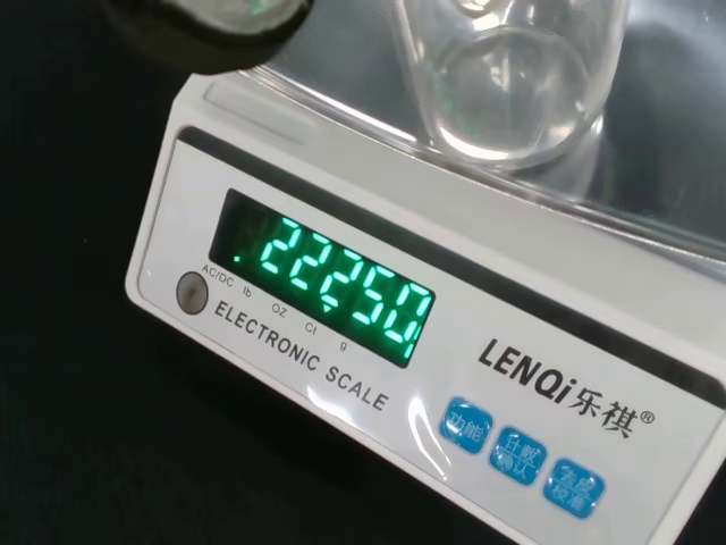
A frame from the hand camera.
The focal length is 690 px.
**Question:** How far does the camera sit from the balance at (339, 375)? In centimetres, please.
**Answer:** 21.2 cm

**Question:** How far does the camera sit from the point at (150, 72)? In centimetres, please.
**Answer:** 29.7 cm

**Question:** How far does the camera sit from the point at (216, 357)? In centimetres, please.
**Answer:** 25.0 cm

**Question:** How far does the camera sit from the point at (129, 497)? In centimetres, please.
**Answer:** 24.1 cm

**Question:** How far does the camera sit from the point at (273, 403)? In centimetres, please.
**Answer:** 24.1 cm

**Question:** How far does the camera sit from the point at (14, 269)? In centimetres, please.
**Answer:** 28.0 cm

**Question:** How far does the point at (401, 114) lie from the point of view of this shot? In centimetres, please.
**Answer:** 18.7 cm

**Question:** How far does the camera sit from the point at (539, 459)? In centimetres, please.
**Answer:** 18.8 cm

